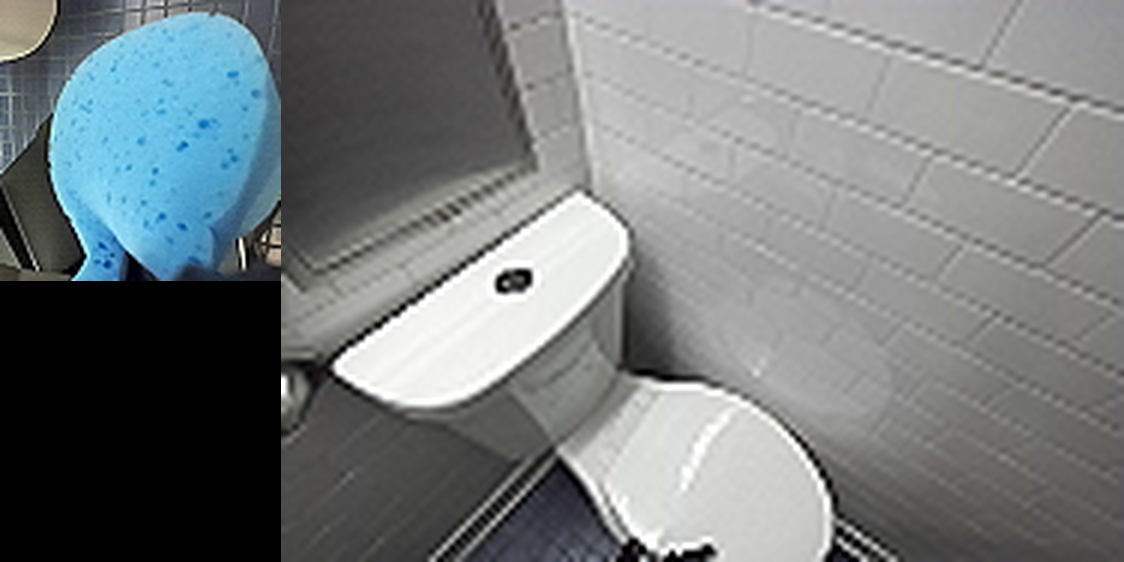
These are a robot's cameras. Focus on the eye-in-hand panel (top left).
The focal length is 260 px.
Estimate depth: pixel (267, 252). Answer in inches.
24.7 inches
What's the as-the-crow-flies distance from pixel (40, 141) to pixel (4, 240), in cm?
21.5 centimeters
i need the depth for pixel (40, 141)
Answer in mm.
495 millimeters
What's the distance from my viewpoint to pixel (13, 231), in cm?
51.2 centimeters
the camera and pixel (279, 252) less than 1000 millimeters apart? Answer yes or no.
yes
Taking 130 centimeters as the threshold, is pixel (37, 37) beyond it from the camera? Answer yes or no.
no
